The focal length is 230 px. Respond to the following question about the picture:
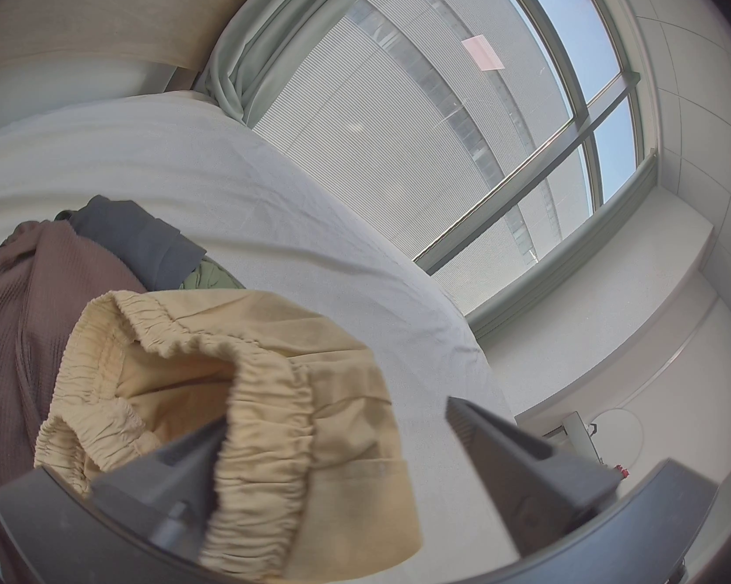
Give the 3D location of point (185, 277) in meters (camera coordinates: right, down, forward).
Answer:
(-0.169, -0.013, 0.176)

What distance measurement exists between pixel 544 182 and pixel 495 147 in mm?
452

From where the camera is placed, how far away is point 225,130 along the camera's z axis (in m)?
0.547

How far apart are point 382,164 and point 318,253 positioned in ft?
2.847

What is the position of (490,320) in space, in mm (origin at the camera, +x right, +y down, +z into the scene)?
(1098, 250, 1854)

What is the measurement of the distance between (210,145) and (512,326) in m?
2.421

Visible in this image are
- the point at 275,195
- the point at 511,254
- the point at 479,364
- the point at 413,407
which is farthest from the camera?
the point at 511,254

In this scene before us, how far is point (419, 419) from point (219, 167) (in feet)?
2.194

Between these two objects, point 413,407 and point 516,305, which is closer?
point 413,407

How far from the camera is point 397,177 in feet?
3.831

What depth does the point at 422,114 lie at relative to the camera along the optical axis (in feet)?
3.135

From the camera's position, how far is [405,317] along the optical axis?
661 millimetres

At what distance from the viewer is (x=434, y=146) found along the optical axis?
108.1cm

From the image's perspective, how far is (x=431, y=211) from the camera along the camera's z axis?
135.2 centimetres

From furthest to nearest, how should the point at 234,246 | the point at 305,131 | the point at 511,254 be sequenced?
1. the point at 511,254
2. the point at 305,131
3. the point at 234,246

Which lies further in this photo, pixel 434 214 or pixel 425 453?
pixel 434 214

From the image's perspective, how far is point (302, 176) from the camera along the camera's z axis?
821mm

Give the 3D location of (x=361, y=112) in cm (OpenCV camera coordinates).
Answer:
(-0.5, -85.6, 90.7)

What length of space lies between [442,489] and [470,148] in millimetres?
1492

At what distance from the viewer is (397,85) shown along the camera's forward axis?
2.757 ft

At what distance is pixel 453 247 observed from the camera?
142.3 centimetres

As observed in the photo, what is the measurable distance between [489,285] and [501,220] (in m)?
0.588

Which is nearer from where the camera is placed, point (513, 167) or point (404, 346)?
point (404, 346)
